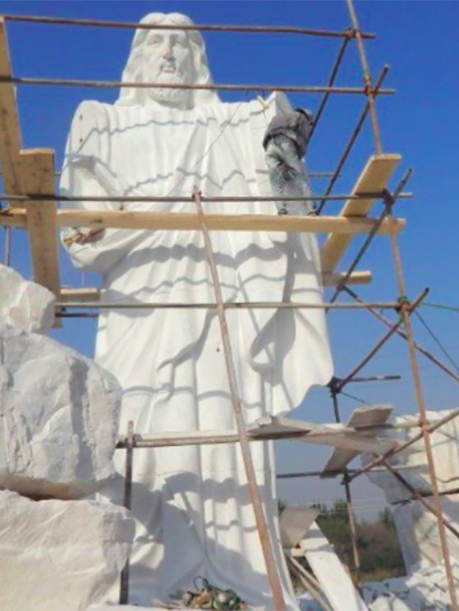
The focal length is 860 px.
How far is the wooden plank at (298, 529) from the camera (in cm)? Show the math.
Edges: (292, 506), (292, 549)
Actual size ≈ 29.2 cm
Size in pixels = 549 − 506 = 43 px
Distance = focal length × actual size ÷ size in pixels = 860 × 29.2 ÷ 43 = 584.0 cm
